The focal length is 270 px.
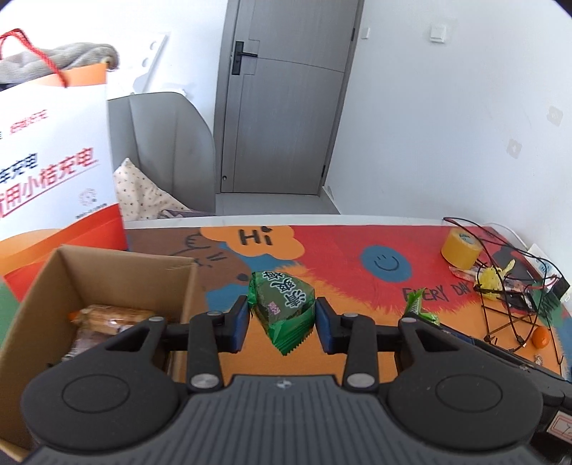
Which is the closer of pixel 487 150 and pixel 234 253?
pixel 234 253

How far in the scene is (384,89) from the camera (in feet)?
4.00

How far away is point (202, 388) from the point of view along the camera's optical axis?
0.06m

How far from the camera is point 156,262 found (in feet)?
0.70

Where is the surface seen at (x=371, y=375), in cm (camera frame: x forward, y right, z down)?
(6.2, 2.4, 3.6)

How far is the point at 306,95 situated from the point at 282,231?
5.008ft

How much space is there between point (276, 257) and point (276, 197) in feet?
5.45

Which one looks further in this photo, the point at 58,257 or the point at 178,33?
the point at 178,33

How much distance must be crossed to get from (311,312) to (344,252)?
12.11 inches

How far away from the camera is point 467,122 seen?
739mm

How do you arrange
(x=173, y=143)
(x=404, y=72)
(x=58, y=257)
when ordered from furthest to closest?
(x=404, y=72) > (x=173, y=143) > (x=58, y=257)

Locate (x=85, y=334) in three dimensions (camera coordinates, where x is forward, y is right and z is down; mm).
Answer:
(191, -188, 91)

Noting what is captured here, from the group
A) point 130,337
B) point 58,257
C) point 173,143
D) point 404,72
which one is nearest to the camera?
point 130,337

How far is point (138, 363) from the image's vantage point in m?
0.06

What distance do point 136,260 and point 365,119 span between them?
5.166ft

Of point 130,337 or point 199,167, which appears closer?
point 130,337

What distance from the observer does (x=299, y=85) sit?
1.56 metres

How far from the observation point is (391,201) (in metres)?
1.27

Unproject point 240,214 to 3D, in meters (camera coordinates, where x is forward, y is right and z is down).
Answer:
(1.765, -0.280, -0.171)

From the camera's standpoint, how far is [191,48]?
4.116ft

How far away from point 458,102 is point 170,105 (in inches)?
40.86

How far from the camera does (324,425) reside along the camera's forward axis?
45 mm

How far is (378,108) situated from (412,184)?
523mm
